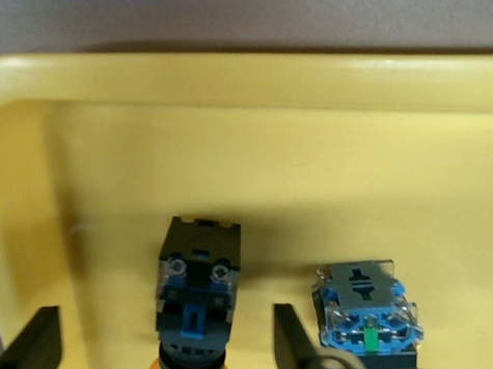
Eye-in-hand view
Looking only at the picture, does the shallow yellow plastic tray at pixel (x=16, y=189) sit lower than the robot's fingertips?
No.
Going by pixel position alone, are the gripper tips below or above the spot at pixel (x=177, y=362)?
The gripper tips appear above the spot at pixel (x=177, y=362) in the photo.
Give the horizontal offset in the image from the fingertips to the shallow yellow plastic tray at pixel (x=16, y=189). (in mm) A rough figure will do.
60 mm left, more or less.
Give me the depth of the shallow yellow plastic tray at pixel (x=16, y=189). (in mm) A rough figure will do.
The depth is 160 mm.
